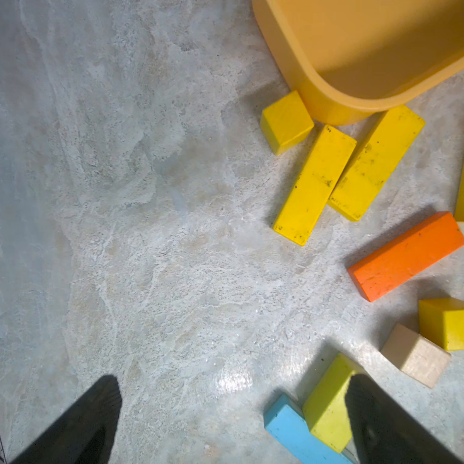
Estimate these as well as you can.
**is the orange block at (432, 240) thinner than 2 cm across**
No.

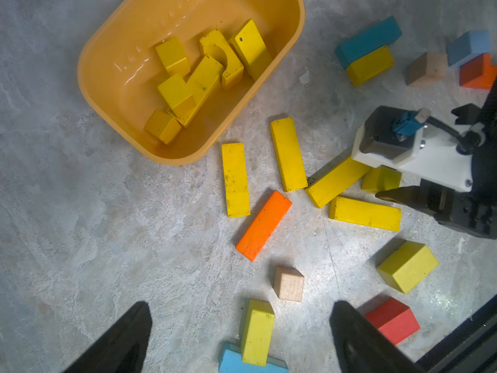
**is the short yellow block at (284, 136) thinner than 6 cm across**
Yes.

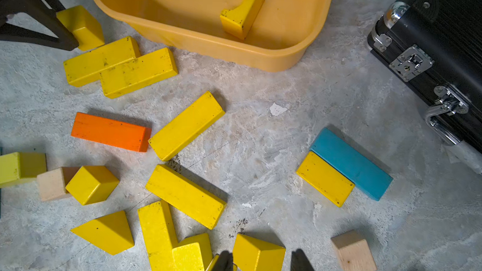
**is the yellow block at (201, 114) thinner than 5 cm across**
Yes.

